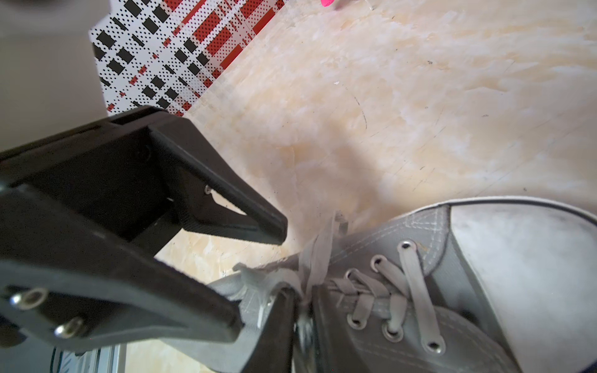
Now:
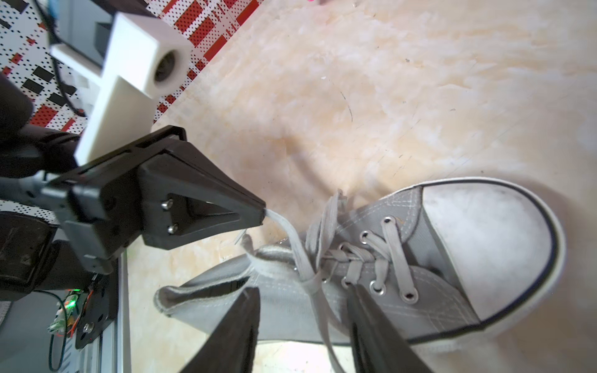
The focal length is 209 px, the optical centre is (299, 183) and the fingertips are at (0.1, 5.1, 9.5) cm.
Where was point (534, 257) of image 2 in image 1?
out of view
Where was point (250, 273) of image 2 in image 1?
[242, 296]
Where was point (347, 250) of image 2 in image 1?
[356, 279]
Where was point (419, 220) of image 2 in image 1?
[447, 248]
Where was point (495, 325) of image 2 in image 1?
out of view
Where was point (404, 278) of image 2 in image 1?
[428, 322]
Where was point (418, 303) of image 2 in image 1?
[445, 356]
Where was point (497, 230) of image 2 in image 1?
[555, 269]
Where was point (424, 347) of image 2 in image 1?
out of view
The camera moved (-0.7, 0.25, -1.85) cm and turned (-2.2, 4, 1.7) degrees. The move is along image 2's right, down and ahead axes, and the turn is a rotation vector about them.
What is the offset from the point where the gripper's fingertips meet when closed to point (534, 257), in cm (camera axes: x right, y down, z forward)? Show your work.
Same point in image 1: out of view, so can't triangulate
Depth by eye ≈ 10.3 cm
Right of the camera ≈ 11.6 cm
Down from the camera ≈ 3.4 cm
From the fingertips = (right, down, depth) - fingertips = (11.6, 3.4, 10.3) - (0.1, 5.1, 9.5) = (11.5, -1.7, 0.8) cm
Between the fingers? no
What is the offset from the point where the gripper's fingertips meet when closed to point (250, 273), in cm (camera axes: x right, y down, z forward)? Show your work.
Same point in image 1: (242, 296)
Lens distortion: small
Corrected for the turn = (242, 296) rotated by (2.2, -4, -1.7) degrees = (231, 290)
Shift in x = 231 - 250 = -19 px
Pixels from centre = 231 - 299 = -68 px
Depth = (focal length · move right - pixels from centre · move ahead) / shift = (209 · (-0.7) - (-68) · (-1.85)) / (-19) = (-146.3 - 125.8) / (-19) = -272.1 / (-19) = 14.3 cm
Right of the camera ≈ -3.4 cm
Down from the camera ≈ 5.7 cm
From the fingertips = (right, down, depth) - fingertips = (-3.4, 5.7, 14.3) - (0.1, 5.1, 9.5) = (-3.5, 0.6, 4.8) cm
Between the fingers? no
